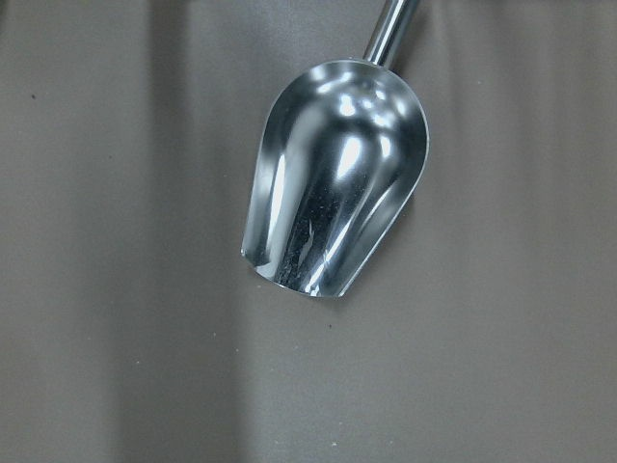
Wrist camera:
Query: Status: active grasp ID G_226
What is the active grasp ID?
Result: The active grasp ID is G_226.
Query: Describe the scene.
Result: A shiny metal scoop lies on a plain grey-brown surface. Its handle points toward the top of the photo and runs out of view. Soft shadows fall across the surface.
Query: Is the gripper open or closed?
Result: It can't be told from this photo, as no gripper fingers are clearly in view.
Query: What depth does the camera see the metal scoop at (333, 182) at? Answer in a sentence.
Result: It's 27.7 cm away.
Query: depth from camera for the spot at pixel (180, 203)
Tell me briefly.
Result: Roughly 29.9 cm.
